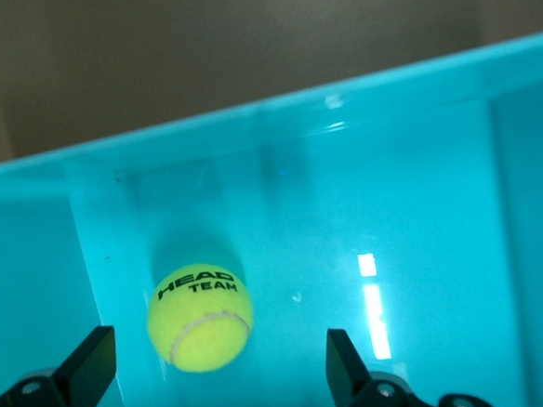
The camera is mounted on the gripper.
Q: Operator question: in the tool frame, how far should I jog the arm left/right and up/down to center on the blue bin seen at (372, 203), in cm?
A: 9.2cm to the right; 5.3cm up
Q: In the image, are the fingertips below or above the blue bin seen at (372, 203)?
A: below
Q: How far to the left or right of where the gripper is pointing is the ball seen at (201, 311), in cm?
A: 1.4cm to the left
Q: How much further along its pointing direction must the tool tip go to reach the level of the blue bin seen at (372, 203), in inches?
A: 2.9in
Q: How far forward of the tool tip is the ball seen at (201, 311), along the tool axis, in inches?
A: 1.3in
